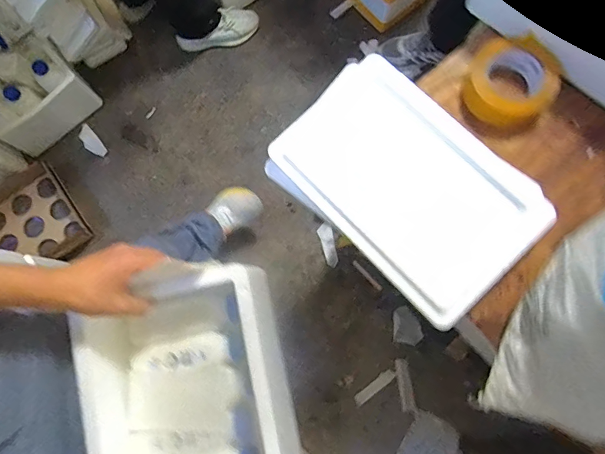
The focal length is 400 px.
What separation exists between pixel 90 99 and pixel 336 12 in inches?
32.35

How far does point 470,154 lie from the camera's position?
56.1 centimetres

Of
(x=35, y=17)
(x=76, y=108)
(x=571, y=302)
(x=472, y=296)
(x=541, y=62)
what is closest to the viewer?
(x=571, y=302)

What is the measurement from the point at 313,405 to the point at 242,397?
0.623 metres

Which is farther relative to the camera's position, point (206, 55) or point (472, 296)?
point (206, 55)

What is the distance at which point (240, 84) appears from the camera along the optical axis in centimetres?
127.9

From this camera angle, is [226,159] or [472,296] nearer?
[472,296]

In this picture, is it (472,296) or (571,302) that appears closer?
(571,302)

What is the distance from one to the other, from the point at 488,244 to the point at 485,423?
2.119ft

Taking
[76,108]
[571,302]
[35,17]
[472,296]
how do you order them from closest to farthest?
[571,302]
[472,296]
[35,17]
[76,108]

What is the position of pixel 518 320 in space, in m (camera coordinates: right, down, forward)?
(0.279, 0.121, 0.518)

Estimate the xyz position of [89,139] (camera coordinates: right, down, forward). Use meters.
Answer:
(-0.667, -0.276, 1.257)

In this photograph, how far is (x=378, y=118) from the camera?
59.0 centimetres

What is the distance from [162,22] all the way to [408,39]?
0.773 m

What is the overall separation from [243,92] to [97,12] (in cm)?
45.3

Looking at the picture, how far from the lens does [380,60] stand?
0.591 meters

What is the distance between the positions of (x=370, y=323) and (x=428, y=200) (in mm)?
638

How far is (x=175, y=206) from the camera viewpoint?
1216 millimetres

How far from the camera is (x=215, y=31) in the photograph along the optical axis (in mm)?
1264

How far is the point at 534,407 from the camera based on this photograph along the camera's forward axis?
1.627ft

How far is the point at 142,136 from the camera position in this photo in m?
1.271

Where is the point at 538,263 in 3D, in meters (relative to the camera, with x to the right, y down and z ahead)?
(0.326, 0.050, 0.553)

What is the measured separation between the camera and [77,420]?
0.494m
